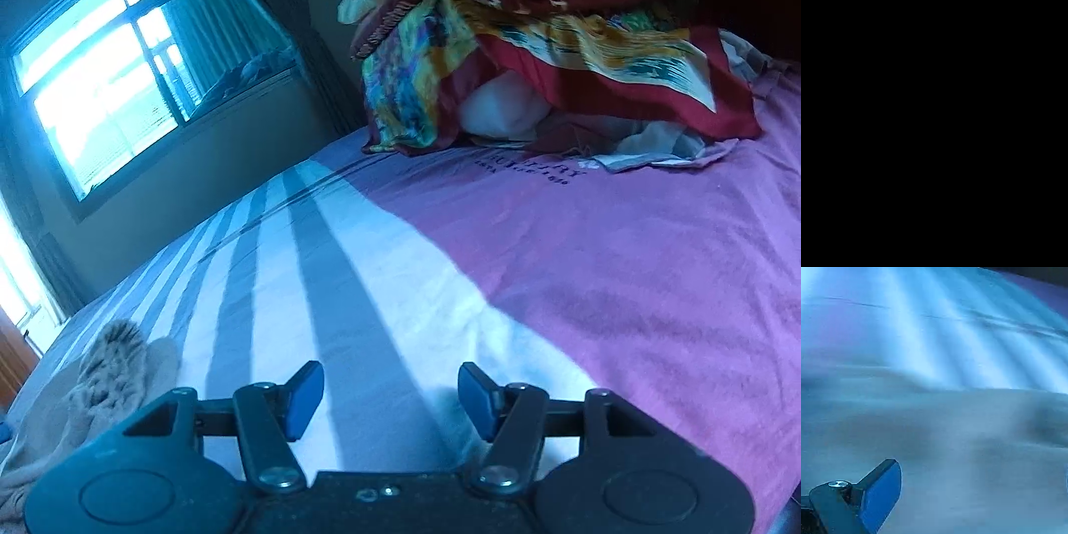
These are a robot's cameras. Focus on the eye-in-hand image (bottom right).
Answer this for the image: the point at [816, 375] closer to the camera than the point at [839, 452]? No
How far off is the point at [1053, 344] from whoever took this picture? Around 0.635 metres.
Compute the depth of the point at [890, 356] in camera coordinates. Approximately 0.433 metres.
